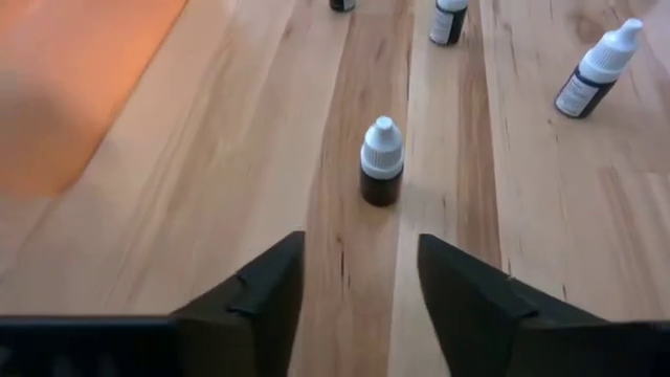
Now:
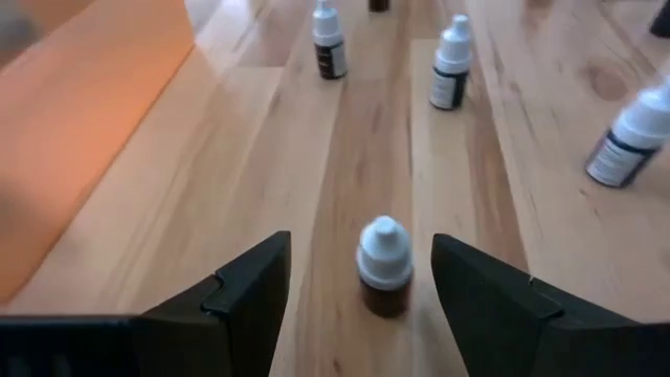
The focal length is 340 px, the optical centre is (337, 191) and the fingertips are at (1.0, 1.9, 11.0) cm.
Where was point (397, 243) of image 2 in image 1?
[393, 137]
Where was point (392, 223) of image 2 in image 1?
[389, 122]
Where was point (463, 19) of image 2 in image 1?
out of view
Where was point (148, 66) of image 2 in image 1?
out of view
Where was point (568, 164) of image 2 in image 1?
[542, 97]
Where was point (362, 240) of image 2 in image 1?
[366, 137]
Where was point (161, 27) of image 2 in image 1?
out of view
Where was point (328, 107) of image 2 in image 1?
[336, 39]
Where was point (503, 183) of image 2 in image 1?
[484, 111]
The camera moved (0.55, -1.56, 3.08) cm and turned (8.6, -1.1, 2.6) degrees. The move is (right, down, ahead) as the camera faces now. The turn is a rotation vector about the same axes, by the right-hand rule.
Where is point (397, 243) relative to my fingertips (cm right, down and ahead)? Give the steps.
Match in image 1: (393, 137)
Lens distortion: small
With the camera's turn undone = (393, 137) rotated by (-8.6, 1.1, -2.6) degrees = (398, 186)
Shift in y = 186 - 243 = -57 px
Pixels from centre = 186 - 191 = -5 px
Depth = (focal length * move down - pixels from centre * move ahead) / shift = (340 * (-1.56) - (-5) * 3.08) / (-57) = (-530.4 - (-15.4)) / (-57) = -515 / (-57) = 9.0 cm
Right of the camera = (x - centre x) * depth / focal length = (397 - 337) * 9.0 / 340 = 1.6 cm
Down from the camera = (y - centre y) * depth / focal length = (243 - 191) * 9.0 / 340 = 1.4 cm
Offset = (right, down, depth) - fingertips = (1.6, 1.4, 9.0) - (1.0, 1.9, 11.0) = (0.6, -0.5, -2.0) cm
Would the fingertips close on that exact spot? maybe
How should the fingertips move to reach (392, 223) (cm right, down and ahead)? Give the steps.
Match in image 1: (389, 122)
Lens distortion: small
With the camera's turn undone = (389, 122) rotated by (-8.6, 1.1, -2.6) degrees = (393, 171)
Shift in y = 171 - 223 = -52 px
Pixels from centre = 171 - 191 = -20 px
Depth = (focal length * move down - pixels from centre * move ahead) / shift = (340 * (-1.56) - (-20) * 3.08) / (-52) = (-530.4 - (-61.6)) / (-52) = -468.8 / (-52) = 9.0 cm
Right of the camera = (x - centre x) * depth / focal length = (392 - 337) * 9.0 / 340 = 1.5 cm
Down from the camera = (y - centre y) * depth / focal length = (223 - 191) * 9.0 / 340 = 0.8 cm
Offset = (right, down, depth) - fingertips = (1.5, 0.8, 9.0) - (1.0, 1.9, 11.0) = (0.5, -1.1, -2.0) cm
Would the fingertips close on that exact spot? maybe
